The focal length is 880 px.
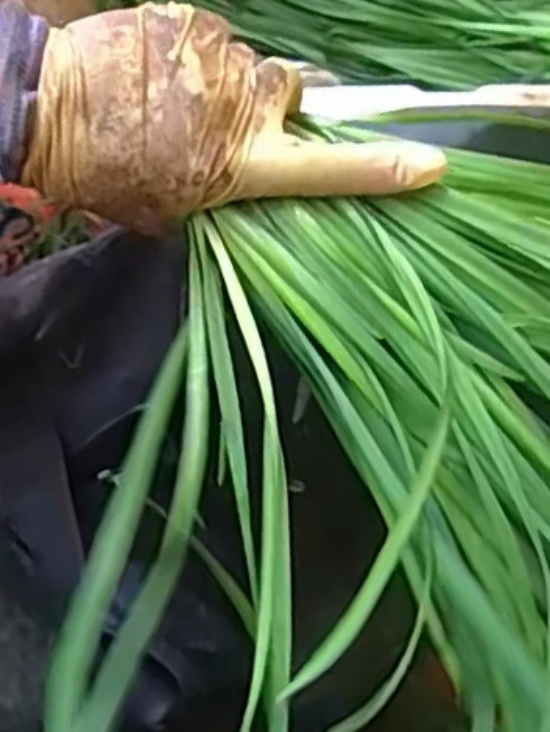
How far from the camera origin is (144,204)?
35.6 cm

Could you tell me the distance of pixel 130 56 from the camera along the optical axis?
0.34m

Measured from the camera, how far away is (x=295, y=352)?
14.37 inches

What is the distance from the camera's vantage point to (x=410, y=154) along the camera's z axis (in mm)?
352

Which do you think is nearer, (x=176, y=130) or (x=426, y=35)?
(x=176, y=130)

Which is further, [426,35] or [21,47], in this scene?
[426,35]

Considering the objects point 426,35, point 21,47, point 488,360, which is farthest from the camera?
point 426,35

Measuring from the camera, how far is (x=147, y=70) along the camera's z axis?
1.106 ft

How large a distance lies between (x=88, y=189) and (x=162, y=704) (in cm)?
21.3

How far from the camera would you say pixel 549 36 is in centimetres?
68.3

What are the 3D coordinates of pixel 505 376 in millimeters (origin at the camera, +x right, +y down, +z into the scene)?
(96, 4, 360)

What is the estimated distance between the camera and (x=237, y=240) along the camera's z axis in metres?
0.36

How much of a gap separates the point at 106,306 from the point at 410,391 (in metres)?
0.17

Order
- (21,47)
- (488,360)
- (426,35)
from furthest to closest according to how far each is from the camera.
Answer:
(426,35)
(488,360)
(21,47)

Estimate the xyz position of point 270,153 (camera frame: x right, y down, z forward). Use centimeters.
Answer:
(-0.1, -8.4, 34.4)

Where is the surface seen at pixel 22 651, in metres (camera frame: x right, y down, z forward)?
(-0.082, 0.093, 0.298)

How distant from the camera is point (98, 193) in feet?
1.15

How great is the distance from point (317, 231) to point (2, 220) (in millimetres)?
505

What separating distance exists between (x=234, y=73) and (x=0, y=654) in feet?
0.74

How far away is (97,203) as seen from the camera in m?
0.35

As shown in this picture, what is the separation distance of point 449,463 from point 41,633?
0.538 feet

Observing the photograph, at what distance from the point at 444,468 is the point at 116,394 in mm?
173
